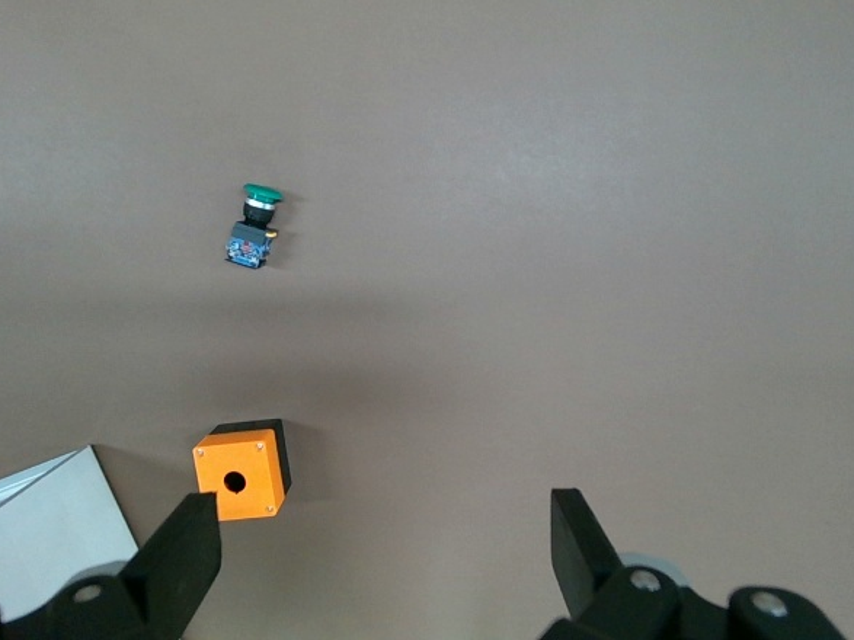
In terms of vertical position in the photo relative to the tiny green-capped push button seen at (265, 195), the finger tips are further down.
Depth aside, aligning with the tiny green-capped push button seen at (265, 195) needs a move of 13.7 cm left and 10.9 cm up.
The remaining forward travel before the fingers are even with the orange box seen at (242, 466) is 36.4 cm.
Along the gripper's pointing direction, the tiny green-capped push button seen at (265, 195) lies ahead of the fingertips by 39.6 cm.
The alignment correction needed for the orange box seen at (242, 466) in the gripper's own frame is 16.0 cm left and 15.0 cm down.
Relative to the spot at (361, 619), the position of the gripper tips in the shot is higher.
